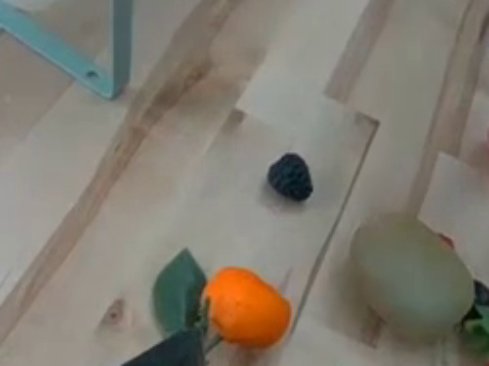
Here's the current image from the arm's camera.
Q1. The round orange at (251, 312) less wide than 2.5 cm?
A1. no

Q2. Work out how far the bumpy black berry at (290, 173) is from the camera's viewpoint. Roughly is fine.
A2. About 36 cm from the camera.

